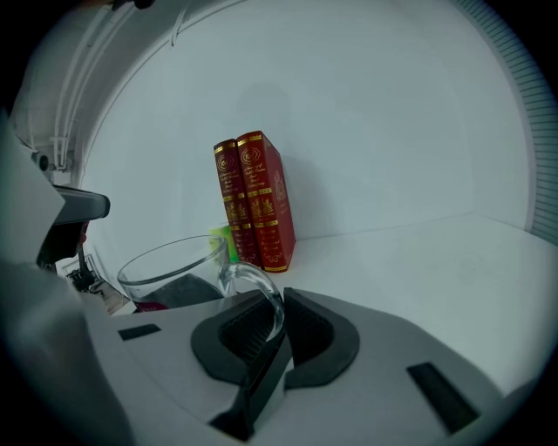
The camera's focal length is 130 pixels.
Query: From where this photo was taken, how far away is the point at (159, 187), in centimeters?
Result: The point at (159, 187) sits about 46.2 cm away.
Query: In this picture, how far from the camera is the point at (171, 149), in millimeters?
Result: Approximately 408 mm.
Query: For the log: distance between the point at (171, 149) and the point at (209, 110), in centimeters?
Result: Roughly 22.7 cm.
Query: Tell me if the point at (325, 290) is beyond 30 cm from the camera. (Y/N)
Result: N
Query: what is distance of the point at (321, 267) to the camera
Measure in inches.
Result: The camera is 9.8 in from the point at (321, 267).
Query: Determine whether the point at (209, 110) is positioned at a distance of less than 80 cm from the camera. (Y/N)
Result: Y
